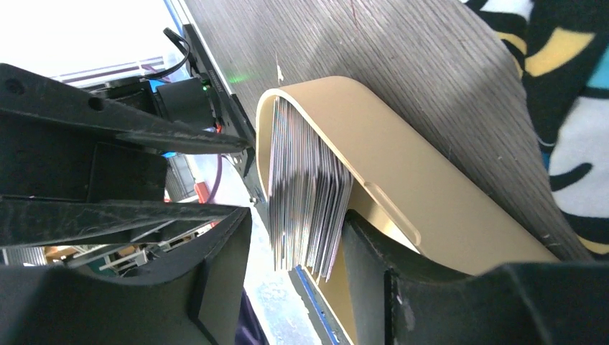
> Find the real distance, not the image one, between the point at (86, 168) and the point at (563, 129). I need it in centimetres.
21.1 centimetres
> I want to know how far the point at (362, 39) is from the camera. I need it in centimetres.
14.2 centimetres
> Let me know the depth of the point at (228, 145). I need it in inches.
7.0 inches
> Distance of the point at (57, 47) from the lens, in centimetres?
54.4 centimetres
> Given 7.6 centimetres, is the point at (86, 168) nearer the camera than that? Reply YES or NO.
NO
